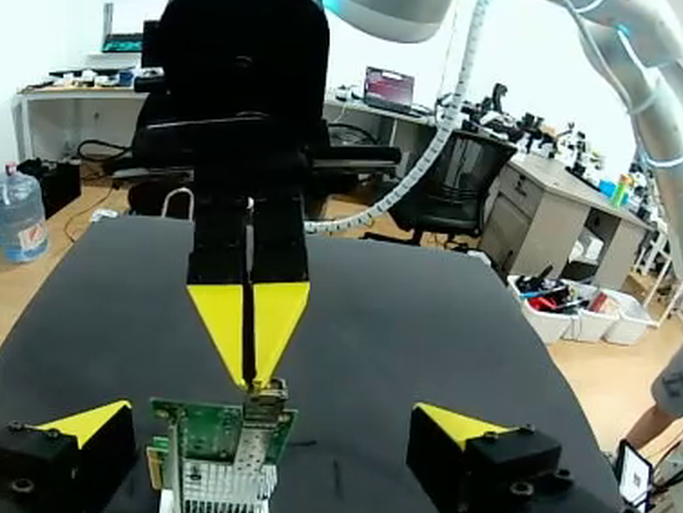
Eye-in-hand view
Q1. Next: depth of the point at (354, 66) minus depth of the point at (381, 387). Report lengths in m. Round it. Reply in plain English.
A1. The range offset of the point at (354, 66) beyond the point at (381, 387) is 2.29 meters.

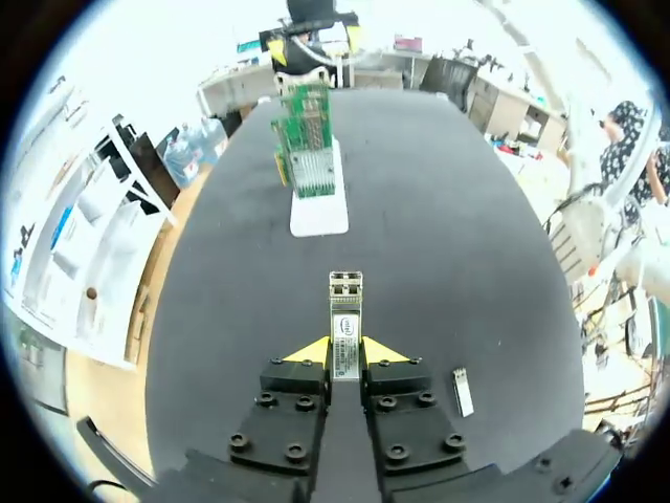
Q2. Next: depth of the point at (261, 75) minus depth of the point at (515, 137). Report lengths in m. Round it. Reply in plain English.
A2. The range offset of the point at (261, 75) beyond the point at (515, 137) is 0.74 meters.

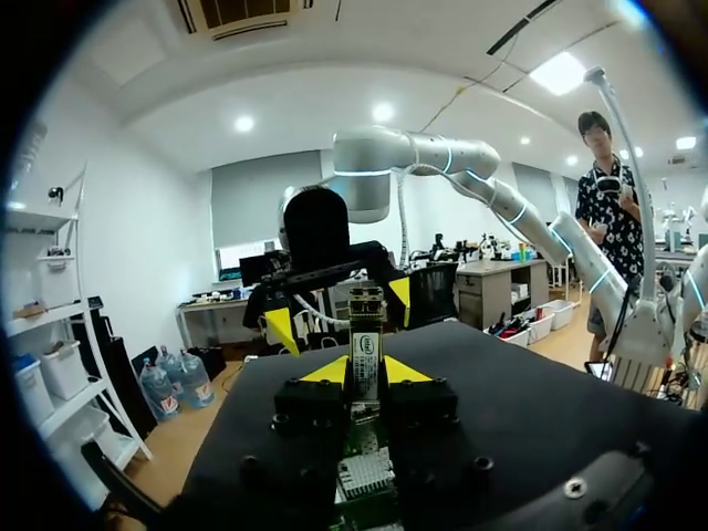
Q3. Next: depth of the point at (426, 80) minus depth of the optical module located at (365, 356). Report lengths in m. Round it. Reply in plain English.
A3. The range offset of the point at (426, 80) beyond the optical module located at (365, 356) is 1.42 meters.

